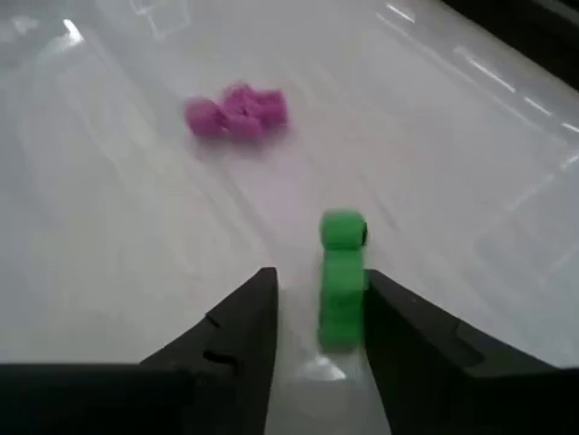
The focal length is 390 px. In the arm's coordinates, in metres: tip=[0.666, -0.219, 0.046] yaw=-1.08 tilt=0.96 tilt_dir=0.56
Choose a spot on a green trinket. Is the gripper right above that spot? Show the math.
Green trinket: at (343, 277)
Going straight down, the gripper lands at: (320, 287)
Offset right in the image ≈ 0.007 m
Offset up in the image ≈ 0.002 m
Image right, in the arm's axes = (cos(yaw), sin(yaw)) = (cos(-1.08), sin(-1.08)) = (0.471, -0.882)
Image up, in the arm's axes = (-sin(yaw), cos(yaw)) = (0.882, 0.471)
Move = offset right · image right + offset up · image up = 0.007 · (0.471, -0.882) + 0.002 · (0.882, 0.471) = (0.005, -0.005) m
Goal = tip + move = (0.666, -0.219) + (0.005, -0.005) = (0.671, -0.224) m
Length of the move = √(0.005² + (-0.005)²) = 0.007 m
Lined up (within 0.02 m)? 0.007 < 0.02, so yes
